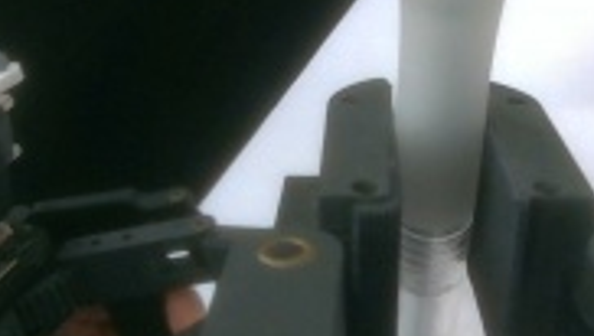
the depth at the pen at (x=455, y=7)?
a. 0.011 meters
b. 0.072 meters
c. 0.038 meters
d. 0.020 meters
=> b
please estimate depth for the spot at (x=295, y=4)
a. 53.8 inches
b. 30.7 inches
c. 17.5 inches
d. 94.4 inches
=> a
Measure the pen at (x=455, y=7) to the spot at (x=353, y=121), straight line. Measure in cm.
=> 2.2 centimeters
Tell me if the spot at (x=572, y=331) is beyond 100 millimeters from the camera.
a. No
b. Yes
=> a
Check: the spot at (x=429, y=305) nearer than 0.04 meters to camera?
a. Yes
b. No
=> b
